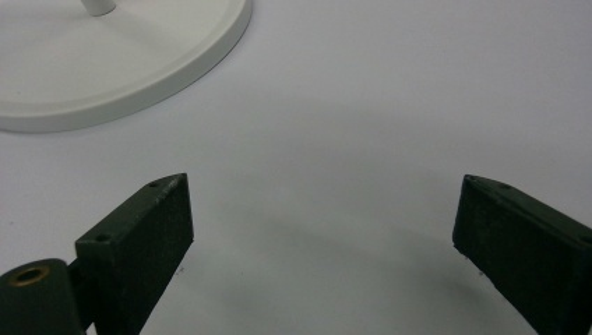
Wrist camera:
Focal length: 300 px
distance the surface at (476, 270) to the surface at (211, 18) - 19.0 centimeters
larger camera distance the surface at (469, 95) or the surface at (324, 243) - the surface at (469, 95)
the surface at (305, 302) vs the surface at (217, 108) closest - the surface at (305, 302)
